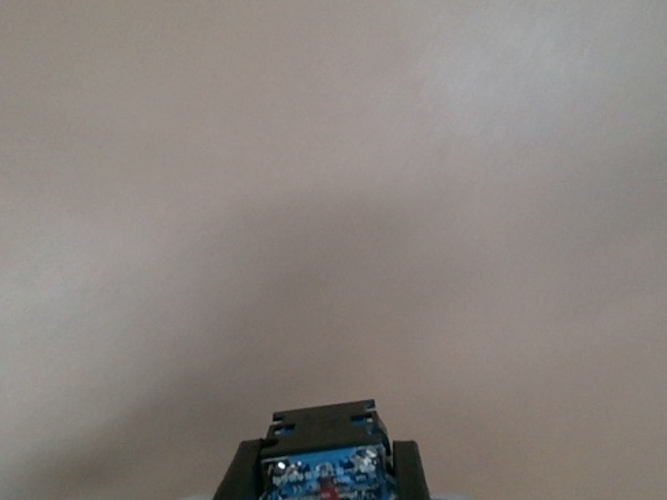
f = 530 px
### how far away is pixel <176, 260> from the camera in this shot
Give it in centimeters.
39.0

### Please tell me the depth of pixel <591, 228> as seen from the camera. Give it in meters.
0.363

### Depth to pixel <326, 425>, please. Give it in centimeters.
14.7

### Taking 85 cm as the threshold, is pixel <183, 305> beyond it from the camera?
No

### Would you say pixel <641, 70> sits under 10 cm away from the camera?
No

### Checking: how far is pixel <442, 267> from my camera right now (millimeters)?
376

